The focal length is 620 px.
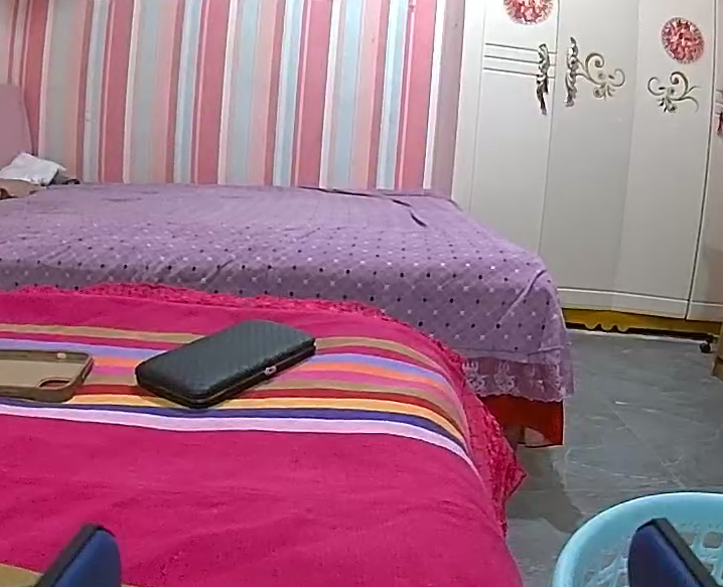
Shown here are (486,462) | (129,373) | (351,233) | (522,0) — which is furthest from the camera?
(522,0)

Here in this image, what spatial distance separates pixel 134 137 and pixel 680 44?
8.942 feet

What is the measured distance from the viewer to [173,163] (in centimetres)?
309.8

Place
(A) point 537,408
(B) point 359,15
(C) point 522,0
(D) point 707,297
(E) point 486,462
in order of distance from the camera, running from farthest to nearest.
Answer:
(B) point 359,15
(D) point 707,297
(C) point 522,0
(A) point 537,408
(E) point 486,462

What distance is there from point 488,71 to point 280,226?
1444 mm

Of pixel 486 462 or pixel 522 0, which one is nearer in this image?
pixel 486 462

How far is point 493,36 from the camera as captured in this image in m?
2.404

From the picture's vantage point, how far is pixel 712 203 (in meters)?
2.549

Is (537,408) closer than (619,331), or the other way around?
(537,408)

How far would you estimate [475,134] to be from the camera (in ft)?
8.170

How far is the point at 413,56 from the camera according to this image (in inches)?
118.32

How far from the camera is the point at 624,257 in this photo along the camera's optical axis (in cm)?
261.2

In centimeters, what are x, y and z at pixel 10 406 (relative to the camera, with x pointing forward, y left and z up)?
(40.9, 26.5, -8.0)

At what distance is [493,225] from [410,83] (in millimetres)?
958

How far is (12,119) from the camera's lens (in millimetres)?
2831

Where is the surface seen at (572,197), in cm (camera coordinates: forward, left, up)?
(255.8, -90.6, 42.3)

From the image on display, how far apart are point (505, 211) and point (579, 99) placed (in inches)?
23.57

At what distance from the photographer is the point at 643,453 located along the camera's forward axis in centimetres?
149.7

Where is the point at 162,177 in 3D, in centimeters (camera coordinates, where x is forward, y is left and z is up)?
(311.4, 104.0, 61.8)

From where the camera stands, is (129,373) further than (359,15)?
No

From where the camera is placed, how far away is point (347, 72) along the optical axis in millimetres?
3017

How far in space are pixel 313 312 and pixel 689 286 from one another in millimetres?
2537

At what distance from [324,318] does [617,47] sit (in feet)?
7.875
